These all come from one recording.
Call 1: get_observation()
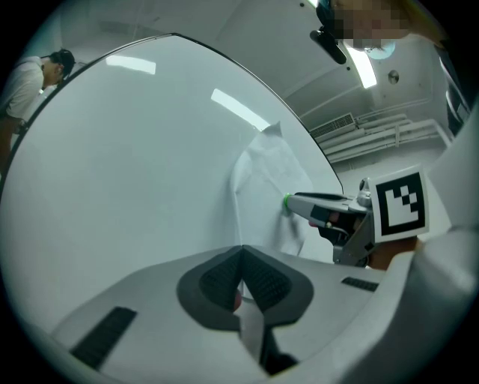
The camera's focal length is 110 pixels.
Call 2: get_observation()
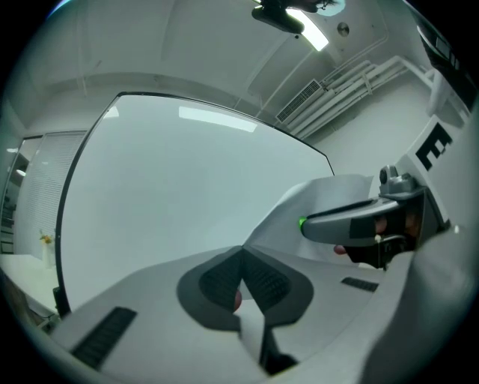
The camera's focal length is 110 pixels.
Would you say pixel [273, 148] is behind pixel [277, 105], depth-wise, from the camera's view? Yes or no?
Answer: No
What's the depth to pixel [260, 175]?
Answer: 310 millimetres
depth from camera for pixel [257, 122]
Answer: 413 millimetres
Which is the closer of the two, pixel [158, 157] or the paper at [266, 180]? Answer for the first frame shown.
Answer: Pixel [158, 157]
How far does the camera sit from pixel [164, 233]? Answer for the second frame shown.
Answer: 164 millimetres
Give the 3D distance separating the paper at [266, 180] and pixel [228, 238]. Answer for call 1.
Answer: 109 millimetres
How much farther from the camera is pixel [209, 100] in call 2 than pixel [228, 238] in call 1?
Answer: 1491 millimetres
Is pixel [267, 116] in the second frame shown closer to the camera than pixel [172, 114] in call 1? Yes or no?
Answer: No
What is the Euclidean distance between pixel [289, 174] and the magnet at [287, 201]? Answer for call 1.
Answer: 69 millimetres
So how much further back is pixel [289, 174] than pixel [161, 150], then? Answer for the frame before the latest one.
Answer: 126 millimetres
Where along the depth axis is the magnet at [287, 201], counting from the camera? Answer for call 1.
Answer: 193 millimetres
